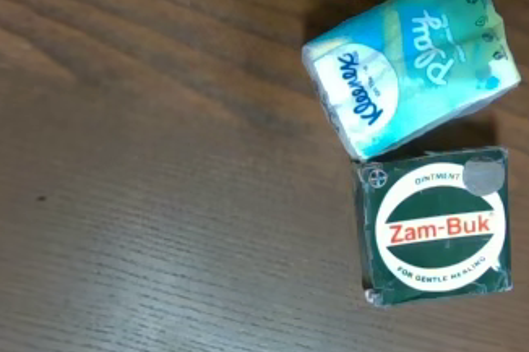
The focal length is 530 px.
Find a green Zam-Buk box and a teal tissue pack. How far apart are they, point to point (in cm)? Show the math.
Green Zam-Buk box: pixel (432, 208), depth ≈ 22.3 cm
Teal tissue pack: pixel (411, 64), depth ≈ 20.2 cm
Gap across the image ≈ 5.6 cm
Depth gap = 22.3 - 20.2 = 2.1 cm
Distance = √(gap across the image² + depth gap²) = √(5.6² + 2.1²) = 6.0 cm
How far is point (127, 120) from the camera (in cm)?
23.4
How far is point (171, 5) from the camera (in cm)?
22.5
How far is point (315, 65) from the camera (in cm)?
20.6
